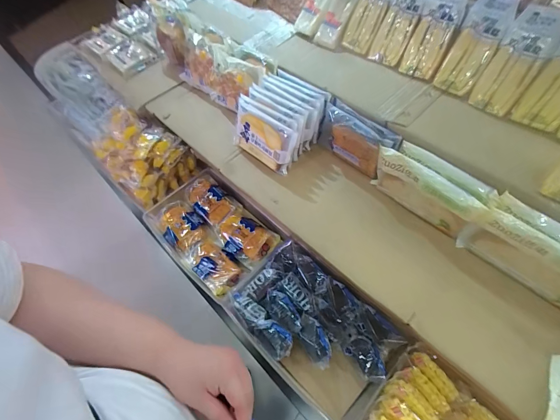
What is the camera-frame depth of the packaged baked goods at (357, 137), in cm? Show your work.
Opposite edges: (326, 102), (397, 149)
Actual size across the line of sight ~ 16.4 cm
Size in the image = sqrt((397 - 326)**2 + (149 - 102)**2) = 85 px
Focal length ~ 290 px
Depth = focal length * actual size / size in the image = 290 * 16.4 / 85 = 56.0 cm
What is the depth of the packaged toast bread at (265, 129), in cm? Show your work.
Opposite edges: (241, 94), (285, 173)
Actual size across the line of sight ~ 17.9 cm
Size in the image = sqrt((285 - 241)**2 + (173 - 94)**2) = 90 px
Depth = focal length * actual size / size in the image = 290 * 17.9 / 90 = 57.7 cm
